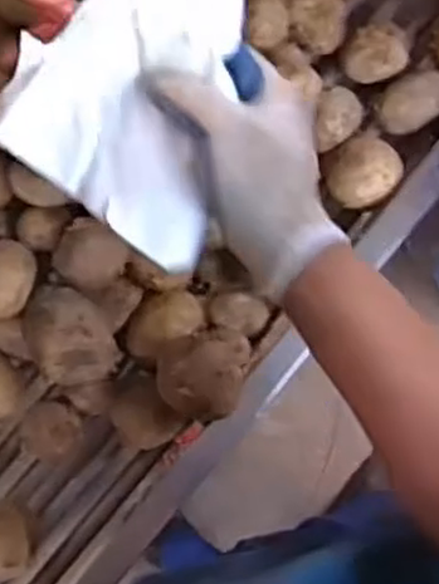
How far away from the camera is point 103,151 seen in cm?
54.7

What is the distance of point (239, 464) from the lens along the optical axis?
1414 mm

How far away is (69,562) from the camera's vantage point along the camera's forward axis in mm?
702

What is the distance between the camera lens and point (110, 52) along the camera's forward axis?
55.3 cm

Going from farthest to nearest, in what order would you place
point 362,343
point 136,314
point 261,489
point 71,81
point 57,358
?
point 261,489
point 136,314
point 57,358
point 71,81
point 362,343

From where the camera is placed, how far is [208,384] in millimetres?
643

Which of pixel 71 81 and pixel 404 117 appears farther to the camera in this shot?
pixel 404 117

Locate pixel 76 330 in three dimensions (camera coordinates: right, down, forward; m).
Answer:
(-0.107, 0.029, 0.650)

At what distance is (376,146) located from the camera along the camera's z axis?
74.2 centimetres

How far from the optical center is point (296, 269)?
19.45 inches

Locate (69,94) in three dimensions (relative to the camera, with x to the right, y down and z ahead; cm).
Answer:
(-9.3, -12.2, 55.6)

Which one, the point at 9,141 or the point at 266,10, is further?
the point at 266,10

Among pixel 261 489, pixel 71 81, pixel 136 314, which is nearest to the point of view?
pixel 71 81

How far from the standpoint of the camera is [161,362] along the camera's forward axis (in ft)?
2.173

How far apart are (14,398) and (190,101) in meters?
0.318

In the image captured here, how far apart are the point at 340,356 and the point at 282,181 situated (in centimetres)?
10.2

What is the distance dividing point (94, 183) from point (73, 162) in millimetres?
24

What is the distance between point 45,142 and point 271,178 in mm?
157

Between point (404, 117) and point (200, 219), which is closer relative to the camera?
point (200, 219)

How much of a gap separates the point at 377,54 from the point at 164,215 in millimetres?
315

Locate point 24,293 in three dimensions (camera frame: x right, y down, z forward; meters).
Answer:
(-0.149, 0.001, 0.671)

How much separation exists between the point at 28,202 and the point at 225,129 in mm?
248

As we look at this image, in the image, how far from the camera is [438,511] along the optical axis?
18.57 inches
